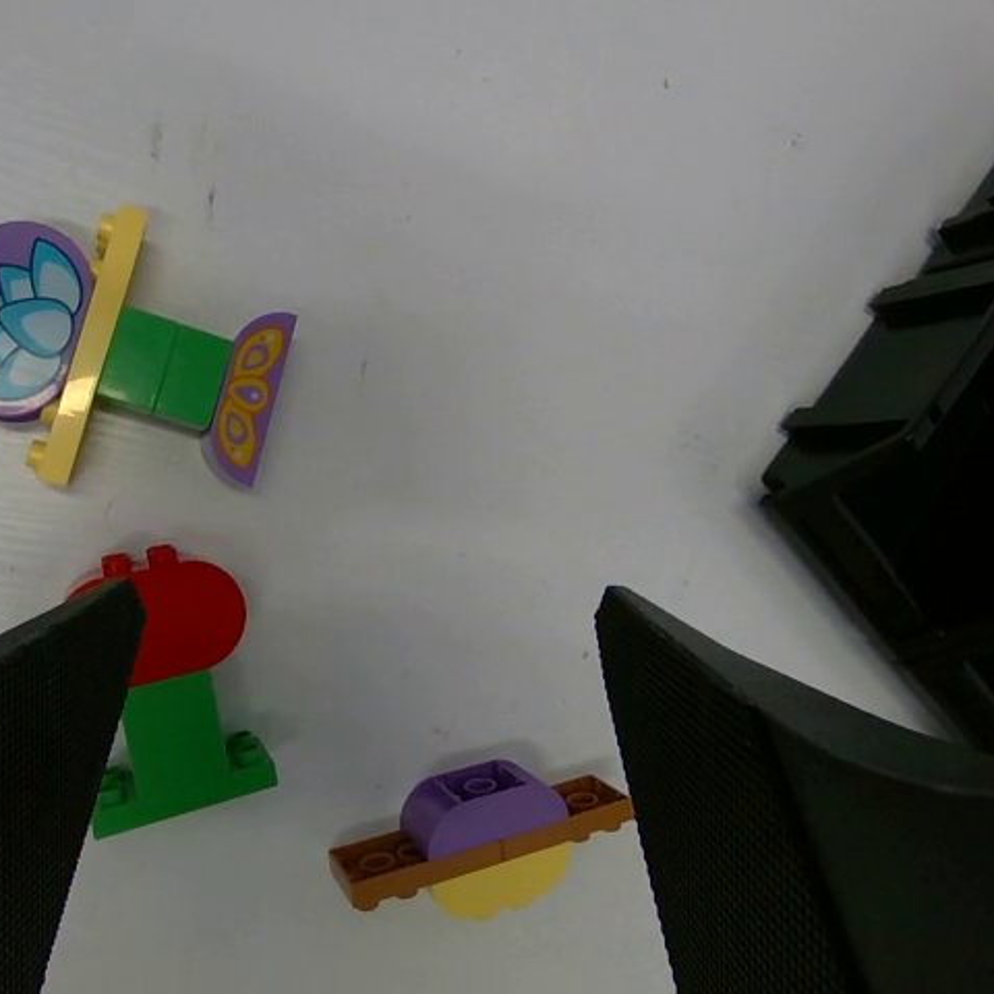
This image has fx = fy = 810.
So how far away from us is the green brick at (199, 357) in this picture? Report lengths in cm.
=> From the viewpoint of this photo, the green brick at (199, 357) is 27.7 centimetres away.
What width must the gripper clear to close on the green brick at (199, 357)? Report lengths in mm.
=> The green brick at (199, 357) measures 19 millimetres across.
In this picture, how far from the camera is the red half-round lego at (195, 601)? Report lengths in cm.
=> The distance from the camera to the red half-round lego at (195, 601) is 27.8 centimetres.
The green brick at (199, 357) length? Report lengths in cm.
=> The longest measurement of the green brick at (199, 357) is around 3.2 centimetres.
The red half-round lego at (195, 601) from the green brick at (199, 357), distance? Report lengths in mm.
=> Going straight from the red half-round lego at (195, 601) to the green brick at (199, 357) covers 84 millimetres.
